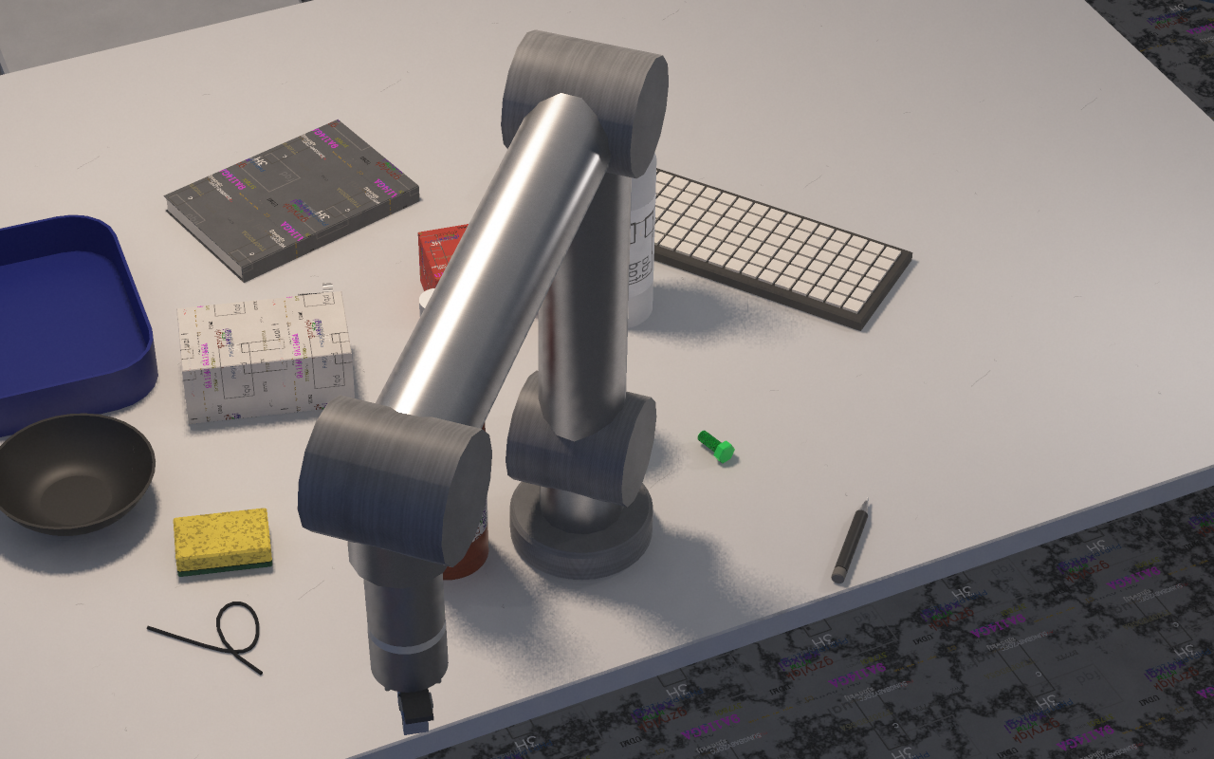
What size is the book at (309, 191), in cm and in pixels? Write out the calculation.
Real size ≈ 22.6 cm
Edge pixels: (198, 241), (384, 158)
Apparent size = √((384 - 198)² + (241 - 158)²) = 204 px
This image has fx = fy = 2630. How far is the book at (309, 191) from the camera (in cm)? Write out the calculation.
Distance from the camera = focal length · real size / apparent size = 2630 · 22.6 / 204 = 291.4 cm
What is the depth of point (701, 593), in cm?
238.3
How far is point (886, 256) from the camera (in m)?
2.722
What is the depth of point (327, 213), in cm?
276.0
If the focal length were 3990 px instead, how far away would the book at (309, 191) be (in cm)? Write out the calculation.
Distance from the camera = focal length · real size / apparent size = 3990 · 22.6 / 204 = 442.0 cm
